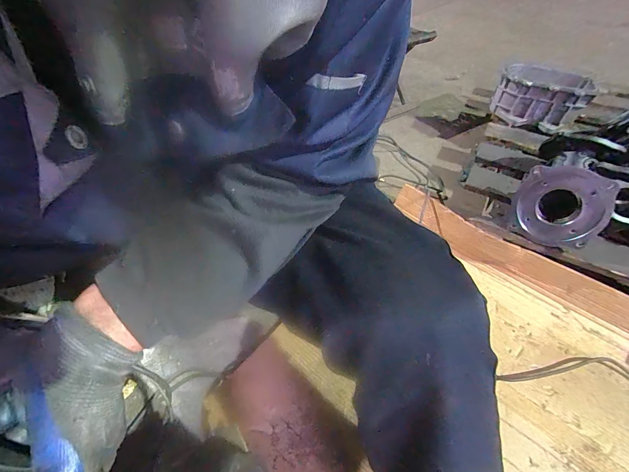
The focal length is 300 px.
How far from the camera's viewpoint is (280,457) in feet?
1.614

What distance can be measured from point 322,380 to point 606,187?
646mm

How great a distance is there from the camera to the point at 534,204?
643 mm

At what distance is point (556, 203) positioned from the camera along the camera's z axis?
0.640 meters

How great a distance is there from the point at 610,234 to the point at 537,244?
137mm

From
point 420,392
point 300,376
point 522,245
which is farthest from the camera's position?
point 522,245

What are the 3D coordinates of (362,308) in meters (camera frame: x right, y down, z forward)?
(0.036, 0.055, 0.232)

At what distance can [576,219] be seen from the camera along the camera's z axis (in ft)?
1.899

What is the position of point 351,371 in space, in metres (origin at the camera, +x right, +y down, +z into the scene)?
(0.029, 0.106, 0.238)

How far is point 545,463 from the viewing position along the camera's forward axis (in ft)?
1.529

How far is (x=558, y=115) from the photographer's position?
91.2 cm

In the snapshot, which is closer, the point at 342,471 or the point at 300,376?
the point at 342,471

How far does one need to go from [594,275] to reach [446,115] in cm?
88.8

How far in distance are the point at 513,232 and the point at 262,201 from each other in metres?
0.617

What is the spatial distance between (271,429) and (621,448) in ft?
1.841

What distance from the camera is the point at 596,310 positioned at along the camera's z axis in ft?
2.014

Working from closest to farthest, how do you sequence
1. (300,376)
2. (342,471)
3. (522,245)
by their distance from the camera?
(342,471) → (300,376) → (522,245)

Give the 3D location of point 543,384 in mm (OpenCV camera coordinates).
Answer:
(412, 267, 548)

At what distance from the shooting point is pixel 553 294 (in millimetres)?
655

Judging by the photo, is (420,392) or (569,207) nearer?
(420,392)

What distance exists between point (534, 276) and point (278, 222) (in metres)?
0.657

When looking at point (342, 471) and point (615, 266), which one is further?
point (615, 266)

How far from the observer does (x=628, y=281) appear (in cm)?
58.2
